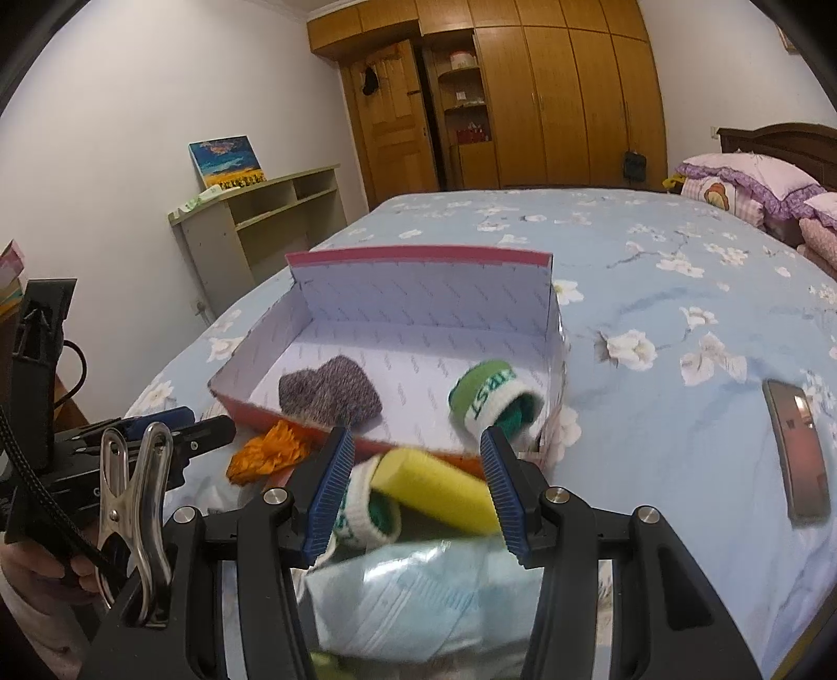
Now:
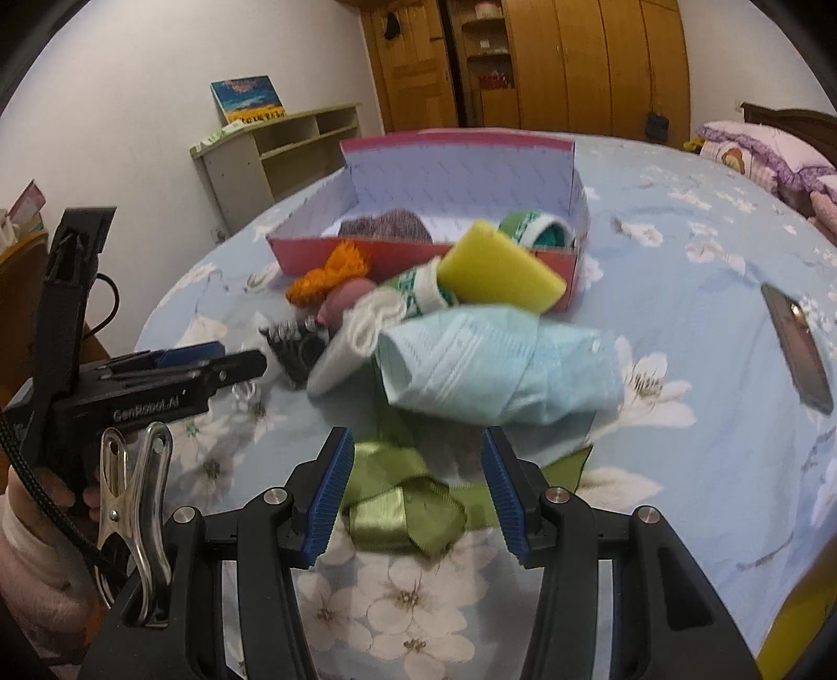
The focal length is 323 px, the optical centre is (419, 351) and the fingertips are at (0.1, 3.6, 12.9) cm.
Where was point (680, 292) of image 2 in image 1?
[674, 436]
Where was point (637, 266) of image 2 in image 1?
[625, 409]
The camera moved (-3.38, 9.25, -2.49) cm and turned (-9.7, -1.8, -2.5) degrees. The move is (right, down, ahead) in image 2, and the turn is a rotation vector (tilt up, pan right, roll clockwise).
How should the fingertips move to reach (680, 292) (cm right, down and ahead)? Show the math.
In image 1: (674, 436)
Lens distortion: too large to triangulate
Estimated depth ≈ 20.0 cm
Right of the camera ≈ 21.9 cm
Down from the camera ≈ -5.0 cm
Offset = (right, down, depth) − fingertips = (21.9, -5.0, 20.0) − (0.1, 3.6, 12.9) = (21.8, -8.6, 7.1) cm
Would closing now pinch that exact spot? no
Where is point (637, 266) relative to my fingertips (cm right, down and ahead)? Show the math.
In image 1: (625, 409)
Lens distortion: too large to triangulate
Estimated depth ≈ 23.1 cm
Right of the camera ≈ 19.5 cm
Down from the camera ≈ -7.6 cm
Offset = (right, down, depth) − fingertips = (19.5, -7.6, 23.1) − (0.1, 3.6, 12.9) = (19.4, -11.2, 10.2) cm
Would closing now pinch that exact spot? no
